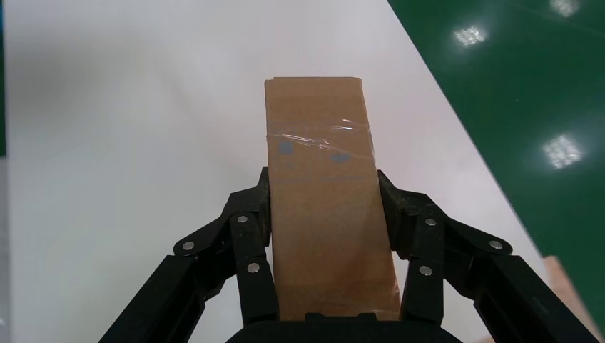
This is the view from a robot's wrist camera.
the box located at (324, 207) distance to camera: 138 mm.
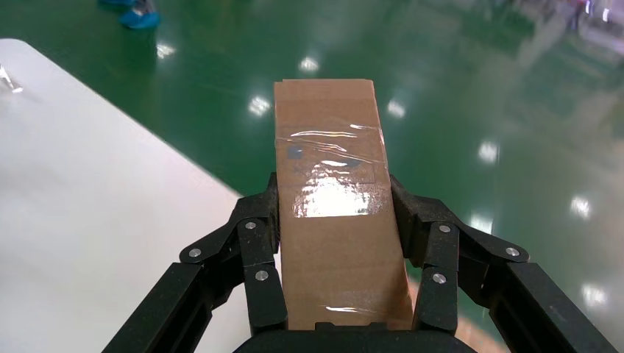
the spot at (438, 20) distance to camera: 1355 mm.
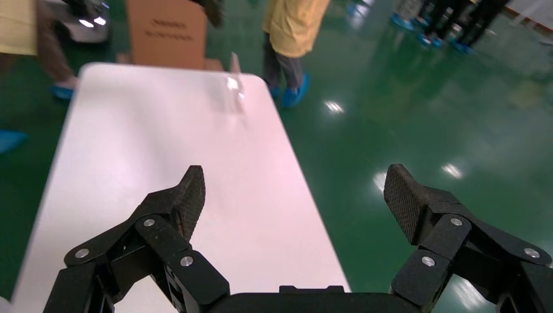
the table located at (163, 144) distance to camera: 728 mm.
